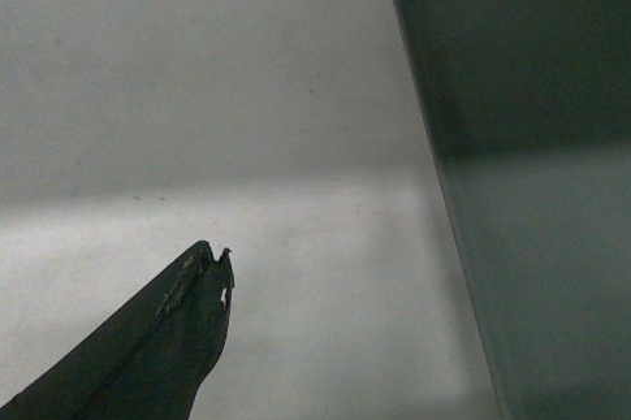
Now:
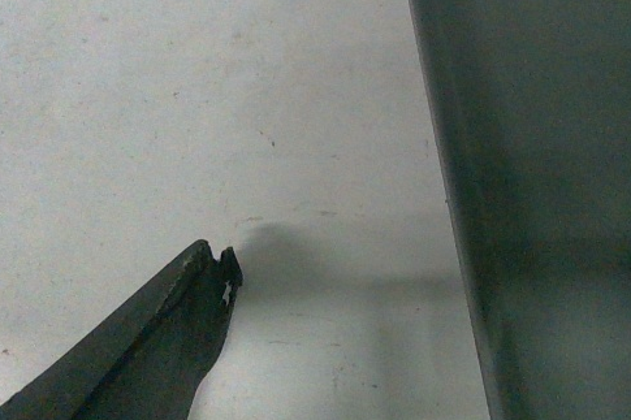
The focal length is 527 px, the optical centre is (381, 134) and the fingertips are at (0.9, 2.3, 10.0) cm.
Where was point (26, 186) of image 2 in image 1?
[160, 117]
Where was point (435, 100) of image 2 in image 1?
[412, 66]
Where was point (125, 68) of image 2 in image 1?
[211, 50]
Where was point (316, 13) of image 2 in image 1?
[333, 19]
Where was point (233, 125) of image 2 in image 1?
[286, 82]
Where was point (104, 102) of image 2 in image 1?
[200, 69]
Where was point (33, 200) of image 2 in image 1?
[165, 125]
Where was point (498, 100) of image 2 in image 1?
[452, 69]
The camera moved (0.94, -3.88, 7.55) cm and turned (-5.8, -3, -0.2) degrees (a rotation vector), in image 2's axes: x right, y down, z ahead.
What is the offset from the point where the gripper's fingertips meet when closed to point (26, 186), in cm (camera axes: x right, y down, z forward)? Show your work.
In image 1: (160, 117)
Lens distortion: small
Without the rotation = (160, 117) rotated by (5.8, 3, 0.2) degrees = (190, 63)
Shift in x = 190 - 26 = 164 px
Pixels from centre = 190 - 381 = -191 px
Depth = (focal length * move right - pixels from centre * move ahead) / shift = (527 * 0.94 - (-191) * 7.55) / 164 = (495.38 - (-1442.05)) / 164 = 1937.43 / 164 = 11.8 cm
Right of the camera = (x - centre x) * depth / focal length = (26 - 381) * 11.8 / 527 = -7.9 cm
Down from the camera = (y - centre y) * depth / focal length = (186 - 134) * 11.8 / 527 = 1.2 cm
From the fingertips = (right, down, depth) - fingertips = (-7.9, 1.2, 11.8) - (0.9, 2.3, 10.0) = (-8.8, -1.1, 1.8) cm
Between the fingers? no
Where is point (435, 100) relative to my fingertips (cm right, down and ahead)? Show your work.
In image 1: (412, 66)
Lens distortion: small
Without the rotation = (412, 66) rotated by (5.8, 3, 0.2) degrees = (441, 11)
Shift in y = 11 - 100 = -89 px
Pixels from centre = 11 - 134 = -123 px
Depth = (focal length * move down - pixels from centre * move ahead) / shift = (527 * (-3.88) - (-123) * 7.55) / (-89) = (-2044.76 - (-928.65)) / (-89) = -1116.11 / (-89) = 12.5 cm
Right of the camera = (x - centre x) * depth / focal length = (435 - 381) * 12.5 / 527 = 1.3 cm
Down from the camera = (y - centre y) * depth / focal length = (100 - 134) * 12.5 / 527 = -0.8 cm
From the fingertips = (right, down, depth) - fingertips = (1.3, -0.8, 12.5) - (0.9, 2.3, 10.0) = (0.4, -3.1, 2.5) cm
Between the fingers? no
